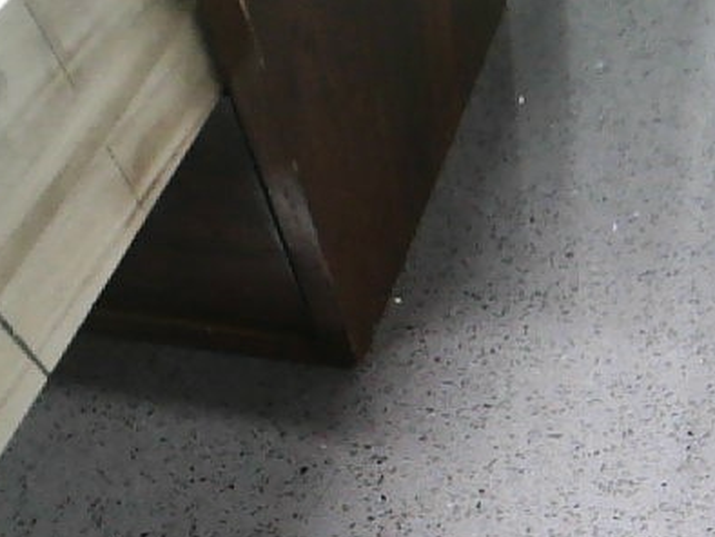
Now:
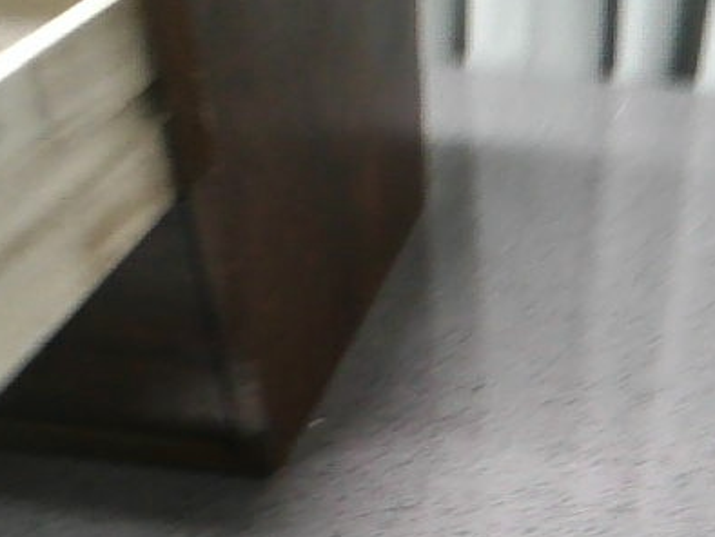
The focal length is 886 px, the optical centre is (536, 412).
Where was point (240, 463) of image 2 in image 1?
[324, 355]
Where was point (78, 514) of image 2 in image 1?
[170, 409]
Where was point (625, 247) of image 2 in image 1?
out of view
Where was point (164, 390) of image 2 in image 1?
[239, 287]
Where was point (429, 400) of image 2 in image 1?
[518, 271]
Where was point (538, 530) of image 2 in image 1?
[636, 432]
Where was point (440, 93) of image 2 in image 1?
out of view
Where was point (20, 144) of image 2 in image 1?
[37, 90]
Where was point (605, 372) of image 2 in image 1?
[713, 233]
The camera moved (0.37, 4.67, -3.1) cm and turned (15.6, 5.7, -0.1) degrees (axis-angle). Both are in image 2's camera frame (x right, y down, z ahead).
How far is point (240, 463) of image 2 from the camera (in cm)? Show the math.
In image 1: (324, 355)
Lens distortion: small
Corrected for the turn = (324, 355) rotated by (-15.6, -5.7, 0.1) degrees = (222, 601)
Parallax in y = 601 − 463 = 138 px
Pixels from centre = 601 − 412 = 189 px
Depth = (focal length × move down − pixels from centre × move ahead) ÷ parallax = (886 × 4.67 − 189 × (-3.1)) ÷ 138 = (4137.62 − (-585.9)) ÷ 138 = 4723.52 ÷ 138 = 34.2 cm
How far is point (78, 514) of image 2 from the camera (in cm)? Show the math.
In image 1: (170, 409)
Lens distortion: small
Corrected for the turn = (170, 409) rotated by (-15.6, -5.7, 0.1) degrees = (45, 662)
Parallax in y = 662 − 514 = 148 px
Pixels from centre = 662 − 412 = 250 px
Depth = (focal length × move down − pixels from centre × move ahead) ÷ parallax = (886 × 4.67 − 250 × (-3.1)) ÷ 148 = (4137.62 − (-775)) ÷ 148 = 4912.62 ÷ 148 = 33.2 cm
